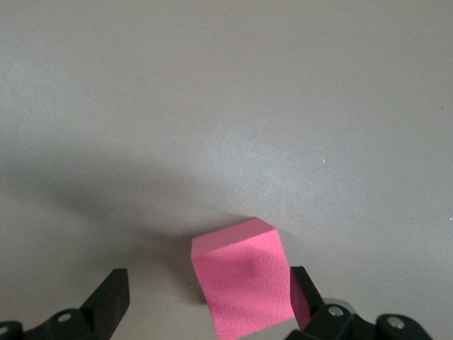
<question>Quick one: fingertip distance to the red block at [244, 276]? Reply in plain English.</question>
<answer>It's 3.3 cm.</answer>
